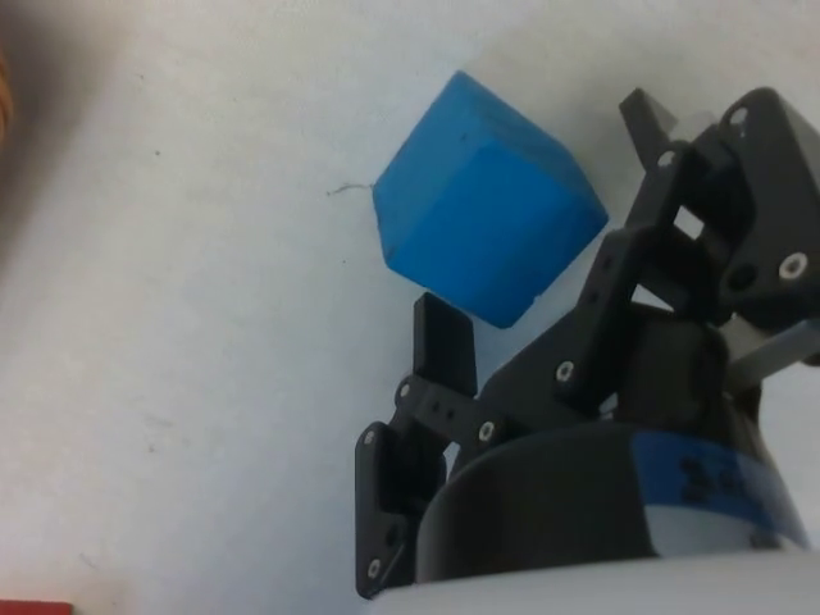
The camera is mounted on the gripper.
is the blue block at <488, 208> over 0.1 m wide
no
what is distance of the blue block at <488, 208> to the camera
220 mm
